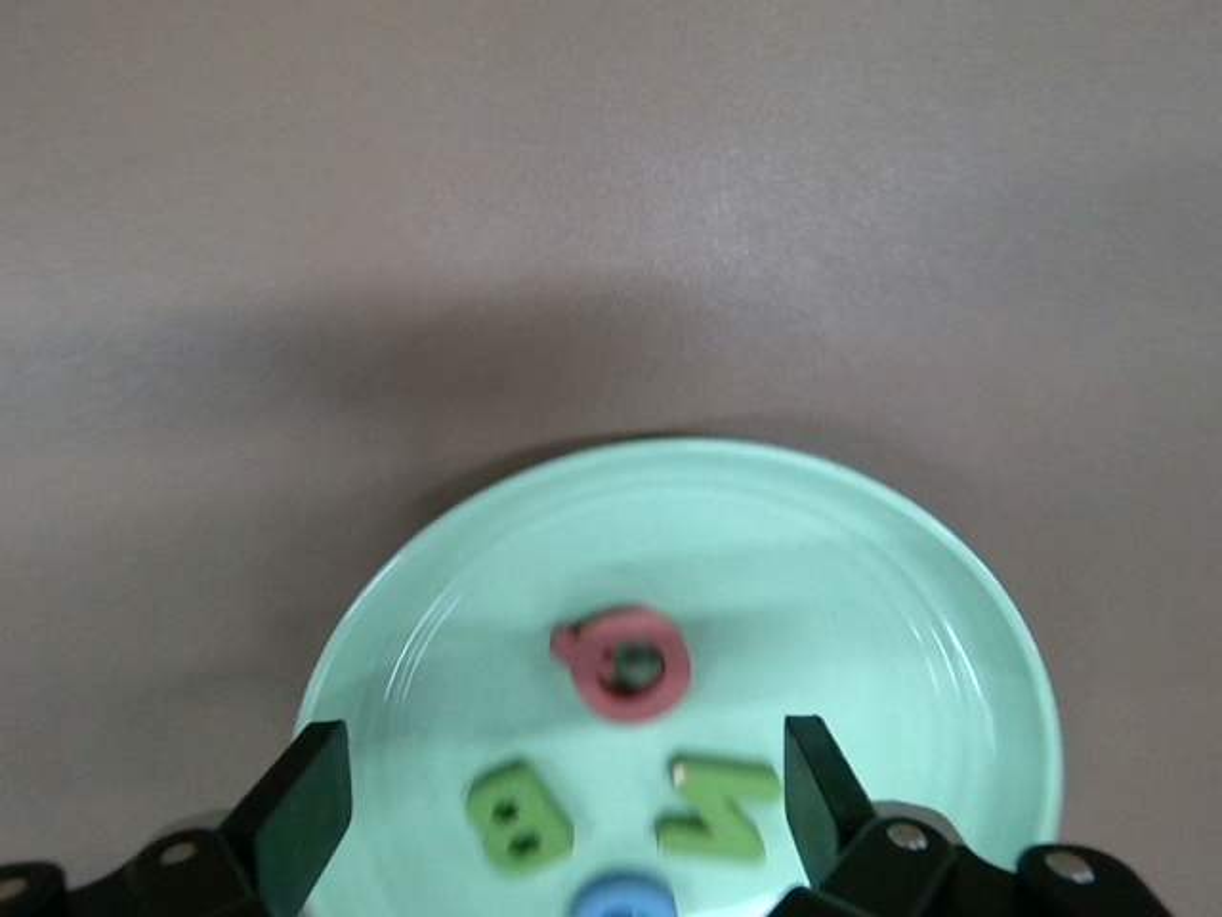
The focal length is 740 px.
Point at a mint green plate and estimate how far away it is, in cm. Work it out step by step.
Pixel: (821, 597)
Opposite edges: (314, 678), (1045, 678)
Apparent size = 1045 − 314 = 731 px
Physical size ≈ 18.2 cm
Distance from the camera = focal length × physical size / apparent size = 740 × 18.2 / 731 = 18.4 cm
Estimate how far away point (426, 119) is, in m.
0.179
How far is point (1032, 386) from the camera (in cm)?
19.6
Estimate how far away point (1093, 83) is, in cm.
18.0
